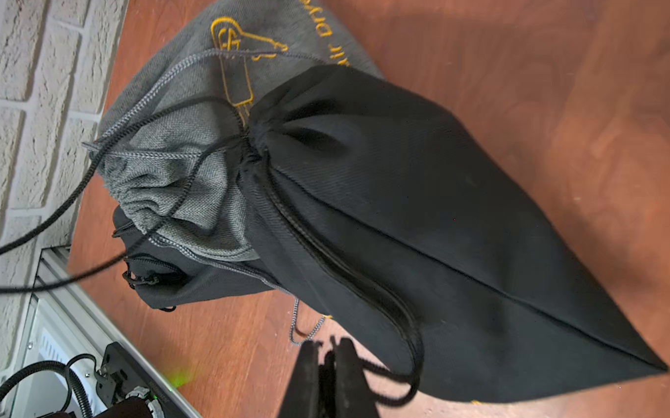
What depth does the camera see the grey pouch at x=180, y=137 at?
~186 mm
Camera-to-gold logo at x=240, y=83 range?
~207 mm
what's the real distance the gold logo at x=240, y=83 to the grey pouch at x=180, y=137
~51 mm
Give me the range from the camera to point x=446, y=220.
~164 mm
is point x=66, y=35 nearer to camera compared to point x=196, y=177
no
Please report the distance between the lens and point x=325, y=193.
~157 mm
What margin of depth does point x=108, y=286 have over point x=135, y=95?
~239 mm
